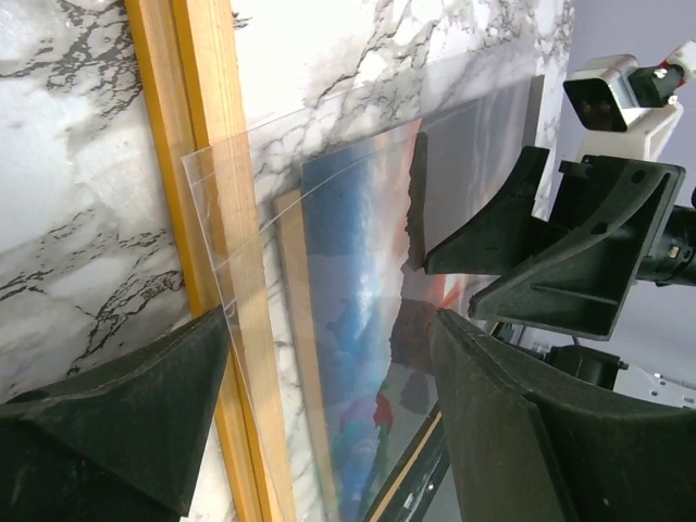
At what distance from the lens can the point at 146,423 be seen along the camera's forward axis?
84 millimetres

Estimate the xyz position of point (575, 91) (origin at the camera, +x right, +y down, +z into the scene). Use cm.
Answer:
(14.7, -11.4, 27.6)

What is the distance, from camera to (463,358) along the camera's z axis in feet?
0.343

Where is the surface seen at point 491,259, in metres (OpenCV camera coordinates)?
(0.105, -0.005, 0.319)

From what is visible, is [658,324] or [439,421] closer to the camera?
[439,421]

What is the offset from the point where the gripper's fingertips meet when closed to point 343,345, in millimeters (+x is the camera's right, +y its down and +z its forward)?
(2, 27, 99)

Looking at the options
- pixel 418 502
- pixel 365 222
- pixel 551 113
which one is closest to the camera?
pixel 365 222

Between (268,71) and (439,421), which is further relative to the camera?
(439,421)

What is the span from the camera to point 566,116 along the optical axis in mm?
616

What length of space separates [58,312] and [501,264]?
0.932 ft

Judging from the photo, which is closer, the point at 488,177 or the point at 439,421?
the point at 488,177

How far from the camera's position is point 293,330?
208mm

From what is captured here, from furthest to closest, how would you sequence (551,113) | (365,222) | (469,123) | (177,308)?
(551,113)
(469,123)
(365,222)
(177,308)

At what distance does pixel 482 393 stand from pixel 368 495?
0.946 feet

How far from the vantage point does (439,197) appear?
1.021 ft

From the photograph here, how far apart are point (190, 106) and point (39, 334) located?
7.8cm

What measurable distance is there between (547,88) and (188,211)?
1.681 ft

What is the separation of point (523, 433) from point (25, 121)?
0.425 feet

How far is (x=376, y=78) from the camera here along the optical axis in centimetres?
21.8

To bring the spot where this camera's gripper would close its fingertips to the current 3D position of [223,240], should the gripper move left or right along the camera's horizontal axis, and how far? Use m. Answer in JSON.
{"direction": "left", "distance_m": 0.036}

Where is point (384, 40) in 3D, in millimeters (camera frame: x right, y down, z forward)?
(17, -115, 215)

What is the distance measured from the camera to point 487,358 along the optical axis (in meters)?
0.097

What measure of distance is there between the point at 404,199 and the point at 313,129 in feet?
0.311

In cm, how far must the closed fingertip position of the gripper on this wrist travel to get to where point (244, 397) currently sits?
5.5

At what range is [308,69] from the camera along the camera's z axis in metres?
0.177

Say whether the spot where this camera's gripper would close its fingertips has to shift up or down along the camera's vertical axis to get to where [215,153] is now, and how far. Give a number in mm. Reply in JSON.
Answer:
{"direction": "up", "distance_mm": 53}

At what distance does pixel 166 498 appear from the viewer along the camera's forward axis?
94 millimetres
